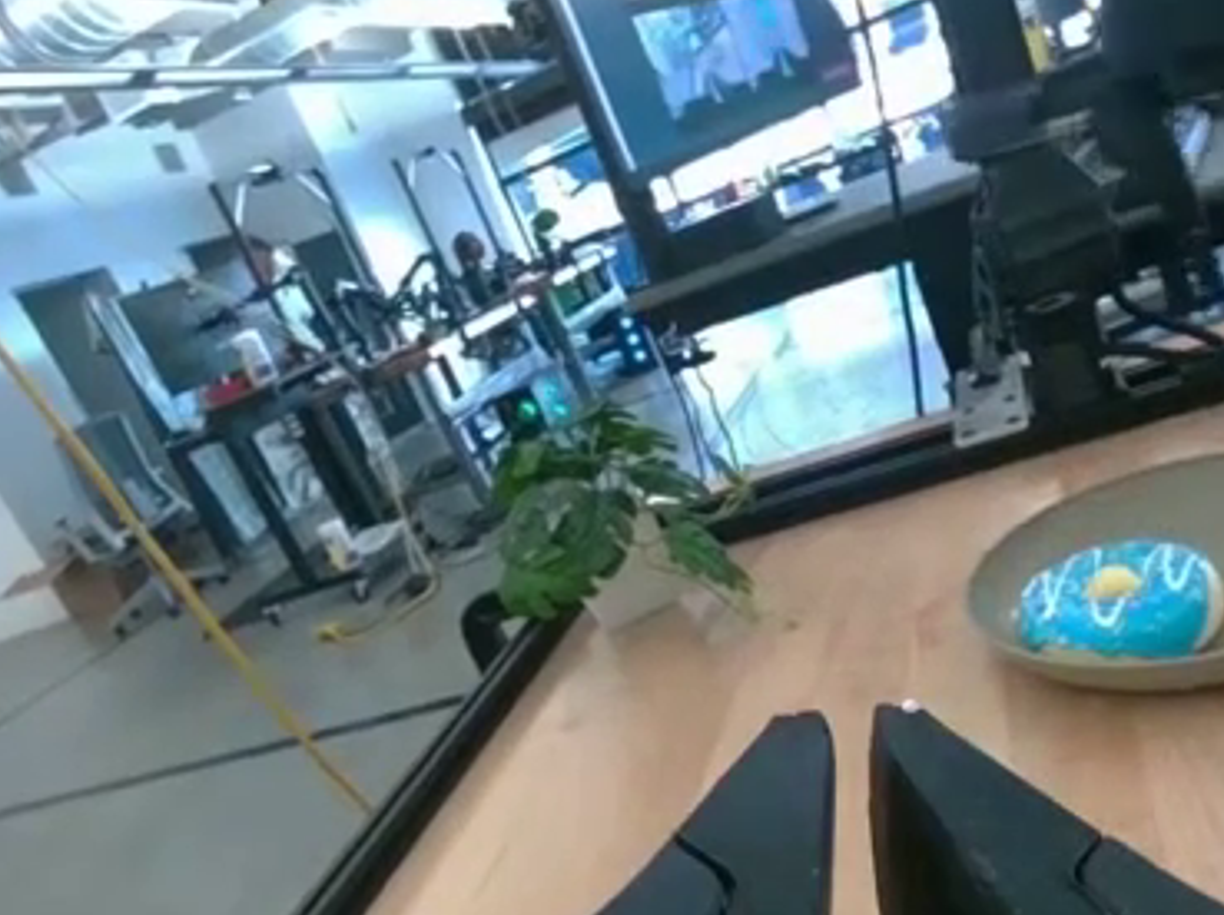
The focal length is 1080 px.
[request] Please report the distance between the lens and the tiny blue donut.
[reply] 17.1 in
[request] How wide is the tiny blue donut, for grasping purposes?
[reply] 3.2 in
